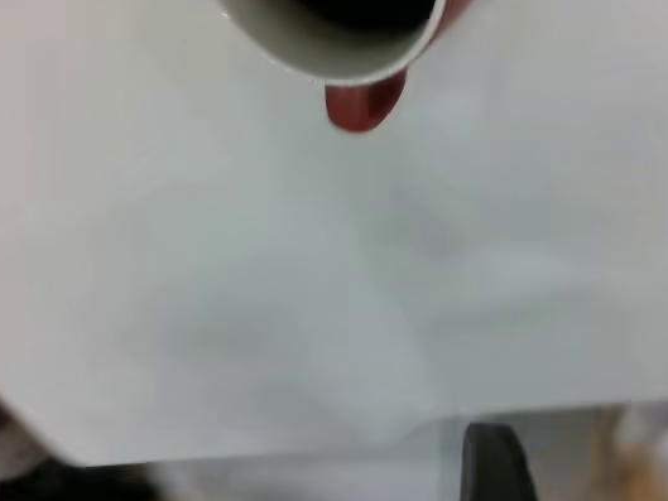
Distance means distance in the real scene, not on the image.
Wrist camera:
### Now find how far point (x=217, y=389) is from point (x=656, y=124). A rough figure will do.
Estimated: 39 cm.

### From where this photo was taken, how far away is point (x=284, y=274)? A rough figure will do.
Its depth is about 47 cm.

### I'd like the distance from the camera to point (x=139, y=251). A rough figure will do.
Approximately 52 cm.

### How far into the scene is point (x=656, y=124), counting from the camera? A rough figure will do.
About 32 cm.

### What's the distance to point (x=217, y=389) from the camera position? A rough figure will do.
Estimated at 59 cm.

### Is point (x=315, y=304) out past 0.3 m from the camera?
yep

